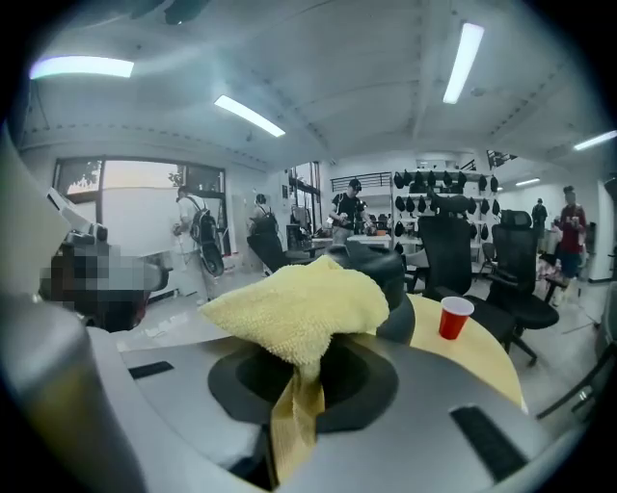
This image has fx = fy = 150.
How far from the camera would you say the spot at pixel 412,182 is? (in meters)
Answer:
2.08
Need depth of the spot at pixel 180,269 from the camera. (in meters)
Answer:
2.18
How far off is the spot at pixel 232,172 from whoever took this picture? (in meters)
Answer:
3.15
